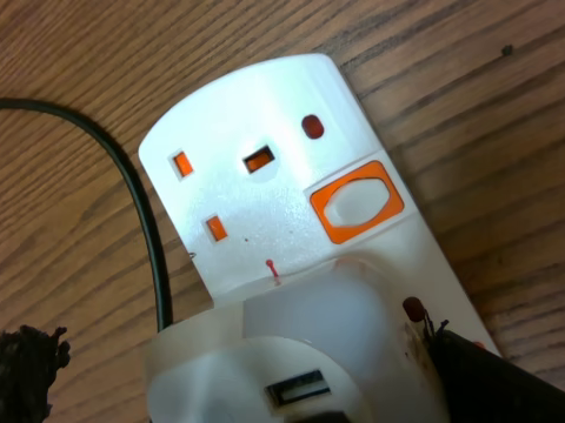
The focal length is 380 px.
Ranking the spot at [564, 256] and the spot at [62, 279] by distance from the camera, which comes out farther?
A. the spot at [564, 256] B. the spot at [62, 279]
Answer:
B
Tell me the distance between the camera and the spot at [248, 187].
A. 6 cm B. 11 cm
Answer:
B
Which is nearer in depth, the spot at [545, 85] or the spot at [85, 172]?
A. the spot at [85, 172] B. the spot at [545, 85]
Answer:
B
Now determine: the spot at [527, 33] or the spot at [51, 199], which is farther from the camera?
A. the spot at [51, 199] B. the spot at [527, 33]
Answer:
A
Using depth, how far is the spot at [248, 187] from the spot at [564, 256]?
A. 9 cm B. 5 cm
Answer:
A
